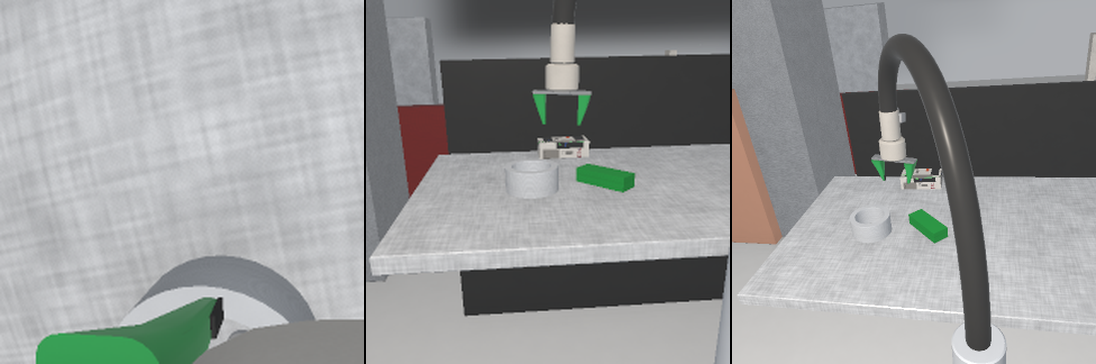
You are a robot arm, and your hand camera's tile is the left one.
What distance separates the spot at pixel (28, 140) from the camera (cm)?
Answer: Seen from the camera, the spot at pixel (28, 140) lies at a depth of 28.2 cm.
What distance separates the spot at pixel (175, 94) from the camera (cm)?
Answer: Seen from the camera, the spot at pixel (175, 94) lies at a depth of 25.8 cm.
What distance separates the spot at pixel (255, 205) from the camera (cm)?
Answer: Seen from the camera, the spot at pixel (255, 205) lies at a depth of 25.5 cm.
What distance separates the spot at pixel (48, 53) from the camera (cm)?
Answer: Seen from the camera, the spot at pixel (48, 53) lies at a depth of 27.3 cm.
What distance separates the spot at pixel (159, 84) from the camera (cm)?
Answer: Seen from the camera, the spot at pixel (159, 84) lies at a depth of 25.9 cm.
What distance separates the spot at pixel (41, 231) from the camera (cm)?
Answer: Seen from the camera, the spot at pixel (41, 231) lies at a depth of 28.8 cm.
